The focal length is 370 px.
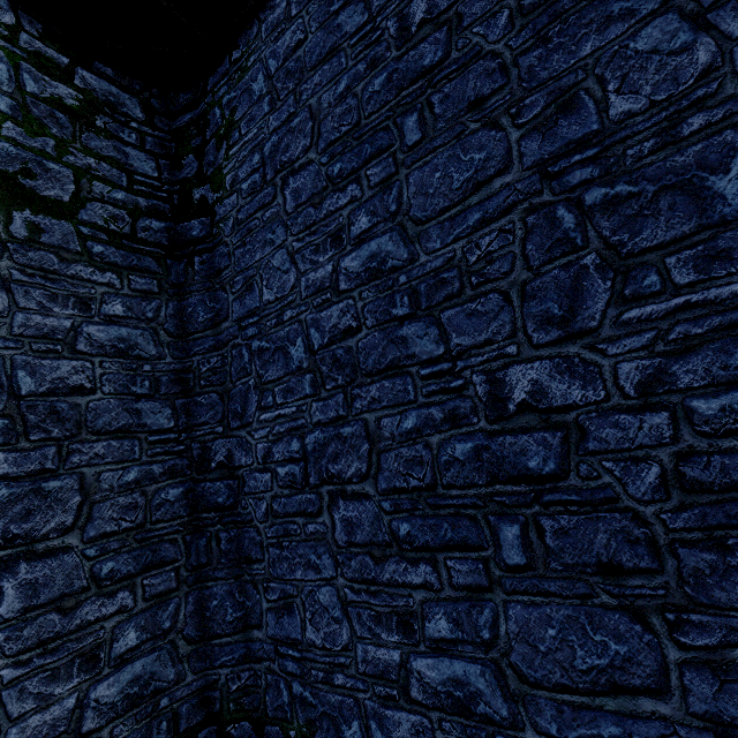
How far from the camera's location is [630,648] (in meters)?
2.20

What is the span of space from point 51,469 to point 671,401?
16.5ft

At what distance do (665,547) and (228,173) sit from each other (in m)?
5.76

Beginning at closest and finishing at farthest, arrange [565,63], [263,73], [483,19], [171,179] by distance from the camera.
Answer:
[565,63] → [483,19] → [263,73] → [171,179]

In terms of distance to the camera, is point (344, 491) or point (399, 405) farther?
point (344, 491)

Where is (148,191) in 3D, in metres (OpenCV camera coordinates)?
(-3.01, -2.41, 5.03)

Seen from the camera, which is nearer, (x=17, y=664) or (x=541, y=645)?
(x=541, y=645)

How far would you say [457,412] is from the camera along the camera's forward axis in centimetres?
289

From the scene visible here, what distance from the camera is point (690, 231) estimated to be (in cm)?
218

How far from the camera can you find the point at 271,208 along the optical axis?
4328 millimetres

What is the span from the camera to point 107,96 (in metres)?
4.97

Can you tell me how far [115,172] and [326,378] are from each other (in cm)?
406

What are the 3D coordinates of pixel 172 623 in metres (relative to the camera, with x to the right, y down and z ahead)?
(-2.10, 2.72, 3.94)

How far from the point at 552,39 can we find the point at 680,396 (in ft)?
8.72

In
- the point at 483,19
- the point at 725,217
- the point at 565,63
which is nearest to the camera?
the point at 725,217

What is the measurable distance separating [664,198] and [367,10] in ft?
11.4

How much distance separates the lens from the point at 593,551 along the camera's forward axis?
233 cm

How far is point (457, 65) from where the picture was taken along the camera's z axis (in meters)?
3.11

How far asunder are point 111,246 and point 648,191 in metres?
5.37

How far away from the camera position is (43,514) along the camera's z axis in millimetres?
3369

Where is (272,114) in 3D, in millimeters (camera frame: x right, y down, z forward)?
(-1159, -3060, 4441)

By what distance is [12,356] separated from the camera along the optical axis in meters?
3.47
